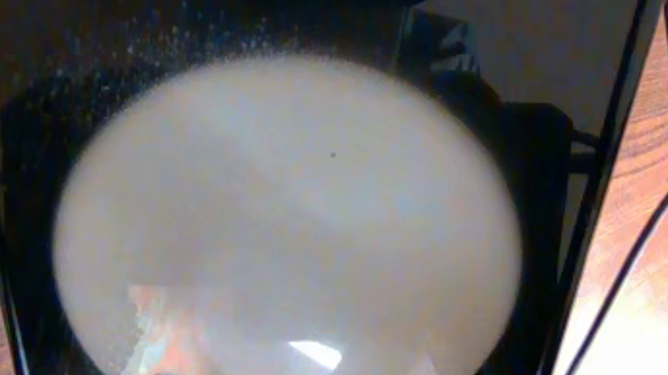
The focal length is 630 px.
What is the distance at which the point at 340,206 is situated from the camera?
7.3 centimetres

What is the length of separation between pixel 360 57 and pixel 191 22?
0.018 meters

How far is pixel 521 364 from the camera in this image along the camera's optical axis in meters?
0.085

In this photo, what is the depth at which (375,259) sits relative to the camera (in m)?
0.075

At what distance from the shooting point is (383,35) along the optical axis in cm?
6.8

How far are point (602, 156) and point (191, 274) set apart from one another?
0.165 feet

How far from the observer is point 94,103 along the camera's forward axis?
2.68 inches

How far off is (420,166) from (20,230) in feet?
0.159

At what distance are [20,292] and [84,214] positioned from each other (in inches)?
0.60

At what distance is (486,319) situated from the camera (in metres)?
0.081

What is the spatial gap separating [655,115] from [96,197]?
0.369m

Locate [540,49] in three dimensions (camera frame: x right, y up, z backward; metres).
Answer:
(0.022, 0.015, -0.070)

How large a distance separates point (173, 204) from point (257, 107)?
0.015m

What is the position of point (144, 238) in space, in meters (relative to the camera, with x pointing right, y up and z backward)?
(-0.023, -0.006, -0.074)

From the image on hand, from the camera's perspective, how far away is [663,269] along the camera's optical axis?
41.4 cm

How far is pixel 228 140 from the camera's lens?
0.230 ft

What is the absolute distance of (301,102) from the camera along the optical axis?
0.228 feet

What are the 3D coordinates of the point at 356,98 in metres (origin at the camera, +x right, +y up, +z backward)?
(0.002, 0.010, -0.070)
